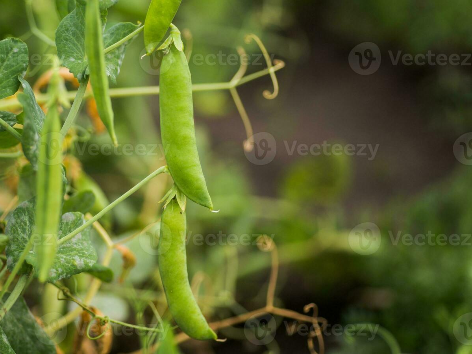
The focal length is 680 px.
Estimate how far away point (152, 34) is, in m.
0.308
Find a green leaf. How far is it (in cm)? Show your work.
Location: (64, 253)
Edges: (6, 227), (96, 260)
Span in pixels = √((96 − 6)² + (260 − 227)²) = 96 px
Actual span ≈ 4.3 cm
Depth = focal length × actual span ÷ span in pixels = 680 × 4.3 ÷ 96 = 30.5 cm
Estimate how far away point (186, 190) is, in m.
0.318
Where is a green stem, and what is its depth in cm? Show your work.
Location: (111, 204)
Edges: (58, 244), (166, 166)
Span in pixels = √((166 − 58)² + (244 − 166)²) = 133 px
Actual span ≈ 5.8 cm
Depth = focal length × actual span ÷ span in pixels = 680 × 5.8 ÷ 133 = 29.7 cm
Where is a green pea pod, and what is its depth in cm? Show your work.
Location: (49, 192)
Edges: (43, 281), (52, 107)
Span in pixels = √((52 − 43)² + (281 − 107)²) = 174 px
Actual span ≈ 6.6 cm
Depth = focal length × actual span ÷ span in pixels = 680 × 6.6 ÷ 174 = 25.8 cm
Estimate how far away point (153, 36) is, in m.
0.309
